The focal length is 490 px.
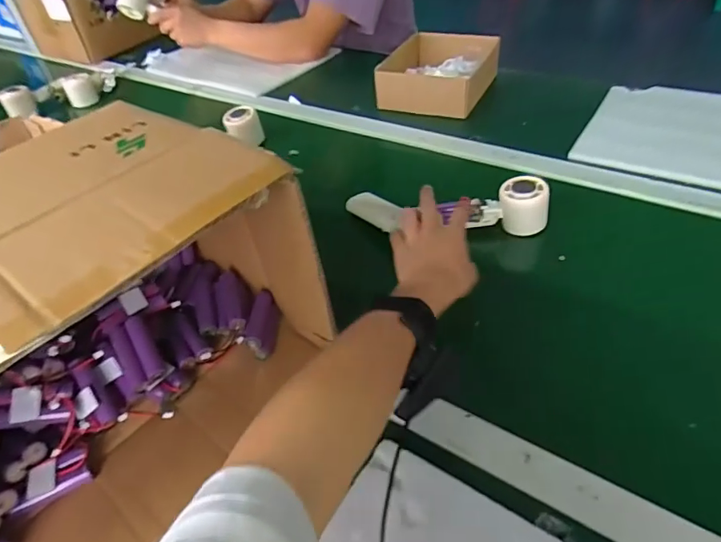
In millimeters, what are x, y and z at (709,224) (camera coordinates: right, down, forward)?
(436, -58, 609)

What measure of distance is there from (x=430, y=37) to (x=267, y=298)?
726 mm

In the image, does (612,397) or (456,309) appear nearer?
(612,397)

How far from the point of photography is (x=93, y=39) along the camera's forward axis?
119.7 cm

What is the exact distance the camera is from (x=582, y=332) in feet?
1.805

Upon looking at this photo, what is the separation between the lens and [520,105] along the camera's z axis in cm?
86.1

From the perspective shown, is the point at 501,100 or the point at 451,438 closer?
the point at 451,438

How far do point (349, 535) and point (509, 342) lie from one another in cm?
32.8

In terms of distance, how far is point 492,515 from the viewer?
361mm

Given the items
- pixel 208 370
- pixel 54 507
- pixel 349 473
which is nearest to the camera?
pixel 349 473

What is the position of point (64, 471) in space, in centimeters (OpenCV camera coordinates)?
(-25.3, 17.2, 41.6)

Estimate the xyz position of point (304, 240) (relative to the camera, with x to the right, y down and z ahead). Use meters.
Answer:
(-0.046, -0.024, 0.393)

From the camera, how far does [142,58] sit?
4.133 feet

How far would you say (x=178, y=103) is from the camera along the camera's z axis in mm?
1311

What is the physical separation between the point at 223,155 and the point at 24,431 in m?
0.305

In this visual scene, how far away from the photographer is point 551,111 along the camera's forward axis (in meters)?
0.815

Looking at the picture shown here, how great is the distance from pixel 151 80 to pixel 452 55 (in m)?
0.690

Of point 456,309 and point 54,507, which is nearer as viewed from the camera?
point 54,507

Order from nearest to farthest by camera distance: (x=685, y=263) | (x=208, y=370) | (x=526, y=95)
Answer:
(x=208, y=370), (x=685, y=263), (x=526, y=95)

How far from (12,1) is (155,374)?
1324mm

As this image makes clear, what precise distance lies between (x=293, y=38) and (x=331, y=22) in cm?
9.1

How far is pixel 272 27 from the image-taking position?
1070mm

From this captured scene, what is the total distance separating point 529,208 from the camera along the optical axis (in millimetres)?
581
